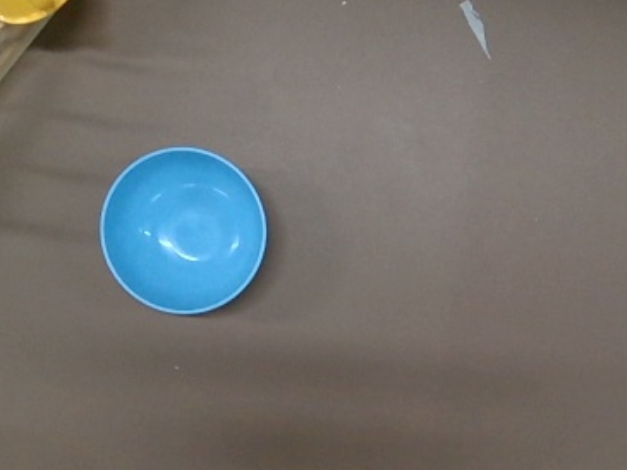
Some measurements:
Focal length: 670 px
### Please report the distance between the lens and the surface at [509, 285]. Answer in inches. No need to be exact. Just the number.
23

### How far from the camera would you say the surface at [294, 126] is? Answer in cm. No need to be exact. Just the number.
59

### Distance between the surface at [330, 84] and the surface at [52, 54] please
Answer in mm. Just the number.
245

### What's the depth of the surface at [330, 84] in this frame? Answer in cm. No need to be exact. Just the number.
59

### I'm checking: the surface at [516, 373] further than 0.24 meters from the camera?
yes

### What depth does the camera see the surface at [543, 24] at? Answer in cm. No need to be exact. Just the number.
58

